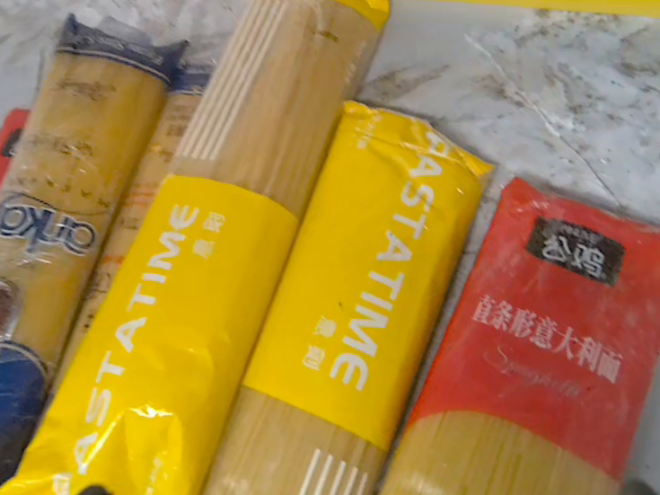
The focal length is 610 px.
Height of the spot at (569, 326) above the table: 1.3 inches
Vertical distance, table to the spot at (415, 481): 1.0 inches
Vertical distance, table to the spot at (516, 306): 1.3 inches
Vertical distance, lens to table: 11.3 inches
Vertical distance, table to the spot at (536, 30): 0.0 inches
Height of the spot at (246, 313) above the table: 1.4 inches
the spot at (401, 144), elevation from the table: 1.1 inches
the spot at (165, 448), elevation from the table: 1.7 inches
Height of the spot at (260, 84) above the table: 1.7 inches
